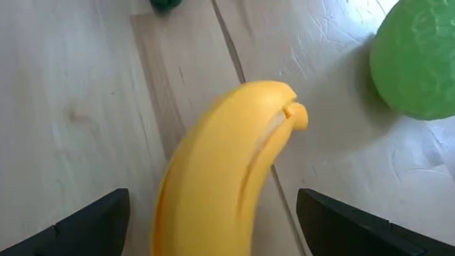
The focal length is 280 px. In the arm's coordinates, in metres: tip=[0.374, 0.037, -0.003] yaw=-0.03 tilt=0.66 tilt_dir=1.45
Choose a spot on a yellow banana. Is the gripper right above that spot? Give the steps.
Yellow banana: at (229, 148)
Going straight down, the gripper lands at: (221, 200)
Offset right in the image ≈ -0.001 m
Offset up in the image ≈ 0.013 m
Image right, in the arm's axes = (cos(yaw), sin(yaw)) = (cos(-0.03), sin(-0.03)) = (1.000, -0.030)
Image up, in the arm's axes = (-sin(yaw), cos(yaw)) = (0.030, 1.000)
Move = offset right · image right + offset up · image up = -0.001 · (1.000, -0.030) + 0.013 · (0.030, 1.000) = (-0.001, 0.013) m
Goal = tip + move = (0.374, 0.037) + (-0.001, 0.013) = (0.373, 0.050) m
Distance to move = √((-0.001)² + 0.013²) = 0.013 m
Lined up (within 0.02 m)? 0.013 < 0.02, so yes
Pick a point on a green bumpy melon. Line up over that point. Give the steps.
Green bumpy melon: at (421, 44)
Going straight down, the gripper lands at: (221, 200)
Offset right in the image ≈ 0.074 m
Offset up in the image ≈ 0.057 m
Image right, in the arm's axes = (cos(yaw), sin(yaw)) = (cos(-0.03), sin(-0.03)) = (1.000, -0.030)
Image up, in the arm's axes = (-sin(yaw), cos(yaw)) = (0.030, 1.000)
Move = offset right · image right + offset up · image up = 0.074 · (1.000, -0.030) + 0.057 · (0.030, 1.000) = (0.076, 0.055) m
Goal = tip + move = (0.374, 0.037) + (0.076, 0.055) = (0.450, 0.092) m
Distance to move = √(0.076² + 0.055²) = 0.094 m
Lined up already (within 0.02 m)? 0.094 ≥ 0.02, so no
